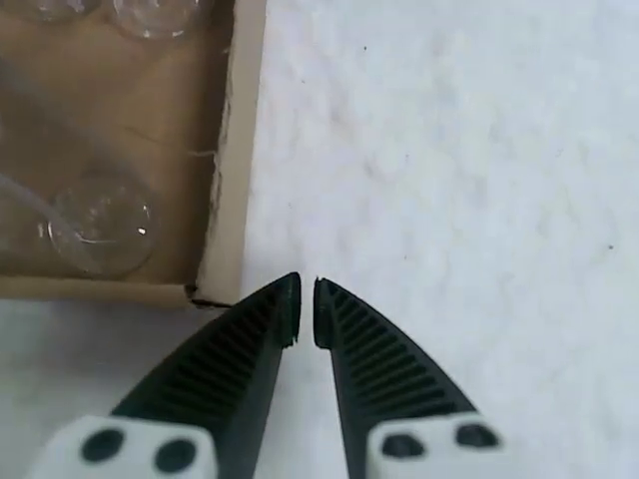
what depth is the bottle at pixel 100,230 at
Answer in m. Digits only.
0.16

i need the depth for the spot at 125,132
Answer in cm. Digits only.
17

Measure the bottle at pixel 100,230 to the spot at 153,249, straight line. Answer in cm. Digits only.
2

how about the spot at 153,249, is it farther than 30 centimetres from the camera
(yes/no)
No.

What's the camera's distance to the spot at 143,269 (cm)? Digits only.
16

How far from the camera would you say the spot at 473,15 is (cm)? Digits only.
18

